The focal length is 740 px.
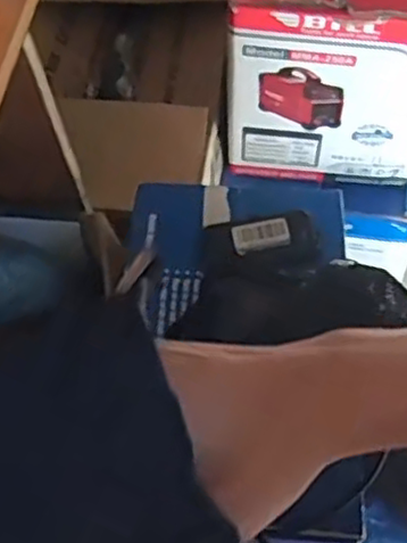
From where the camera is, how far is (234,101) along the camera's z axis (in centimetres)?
82.8

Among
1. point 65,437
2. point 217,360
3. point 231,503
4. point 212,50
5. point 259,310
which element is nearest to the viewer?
point 65,437

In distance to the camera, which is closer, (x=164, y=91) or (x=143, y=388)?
(x=143, y=388)

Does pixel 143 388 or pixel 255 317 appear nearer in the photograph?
pixel 143 388

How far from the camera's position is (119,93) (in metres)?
1.036

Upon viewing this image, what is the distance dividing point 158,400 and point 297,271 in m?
0.444

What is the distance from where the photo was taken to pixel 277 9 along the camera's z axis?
2.268 ft

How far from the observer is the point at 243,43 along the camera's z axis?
738 mm

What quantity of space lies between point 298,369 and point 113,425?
3.48 inches

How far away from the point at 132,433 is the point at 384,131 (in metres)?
0.675

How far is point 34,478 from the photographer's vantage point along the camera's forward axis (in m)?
0.218

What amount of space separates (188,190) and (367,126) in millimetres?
244

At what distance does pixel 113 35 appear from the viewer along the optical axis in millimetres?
1031

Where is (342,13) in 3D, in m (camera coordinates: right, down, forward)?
(0.134, -0.248, 0.686)

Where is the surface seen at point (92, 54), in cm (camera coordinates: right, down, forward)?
(-15.8, -30.7, 103.8)

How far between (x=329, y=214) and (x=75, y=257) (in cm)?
28.5

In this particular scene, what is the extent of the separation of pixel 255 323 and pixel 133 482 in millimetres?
446

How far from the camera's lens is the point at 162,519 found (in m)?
0.227

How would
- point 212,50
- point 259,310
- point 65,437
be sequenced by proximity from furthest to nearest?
point 212,50 > point 259,310 > point 65,437

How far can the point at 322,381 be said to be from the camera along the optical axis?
0.945 feet

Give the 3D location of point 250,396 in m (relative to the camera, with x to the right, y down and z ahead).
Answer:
(0.017, 0.044, 0.272)

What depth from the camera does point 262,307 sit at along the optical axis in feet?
2.178

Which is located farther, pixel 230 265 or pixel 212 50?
pixel 212 50
